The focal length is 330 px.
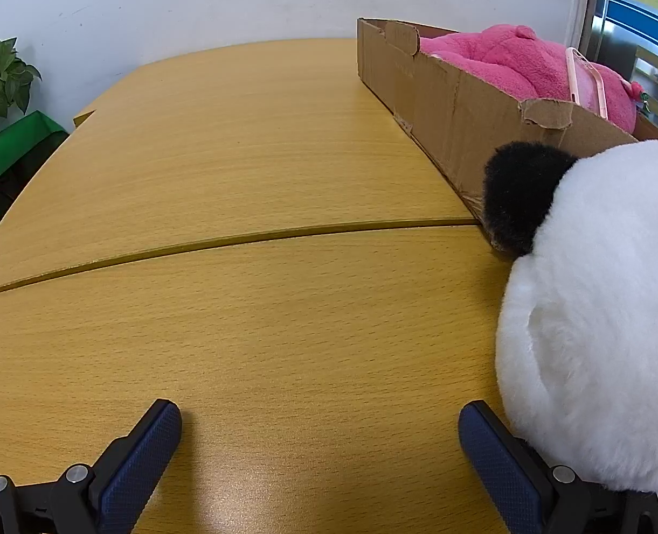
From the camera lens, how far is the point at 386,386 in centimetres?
12.7

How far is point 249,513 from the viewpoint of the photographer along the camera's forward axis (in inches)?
3.60

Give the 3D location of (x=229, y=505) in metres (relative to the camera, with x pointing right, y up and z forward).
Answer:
(-0.036, -0.085, 0.093)

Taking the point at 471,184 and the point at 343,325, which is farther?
the point at 471,184

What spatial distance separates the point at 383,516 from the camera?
9.2 centimetres

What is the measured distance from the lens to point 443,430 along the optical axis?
0.114 m

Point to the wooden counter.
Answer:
[245, 323]

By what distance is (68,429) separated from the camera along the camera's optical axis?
0.343ft

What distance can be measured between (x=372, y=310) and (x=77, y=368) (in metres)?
0.152

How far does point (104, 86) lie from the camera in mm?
638

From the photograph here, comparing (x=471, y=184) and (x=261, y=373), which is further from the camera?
(x=471, y=184)

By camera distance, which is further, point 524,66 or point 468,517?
point 524,66

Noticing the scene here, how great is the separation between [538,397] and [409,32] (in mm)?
274

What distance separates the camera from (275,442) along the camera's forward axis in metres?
0.111

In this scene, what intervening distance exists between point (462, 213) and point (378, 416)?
144 millimetres

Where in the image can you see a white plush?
(633, 323)

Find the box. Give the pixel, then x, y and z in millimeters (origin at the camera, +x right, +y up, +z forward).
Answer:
[466, 113], at (84, 97, 178)

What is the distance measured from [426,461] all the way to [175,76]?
0.646 meters

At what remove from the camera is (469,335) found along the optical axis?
14.4 centimetres

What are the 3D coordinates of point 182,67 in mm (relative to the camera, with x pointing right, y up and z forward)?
(-286, 414, 535)
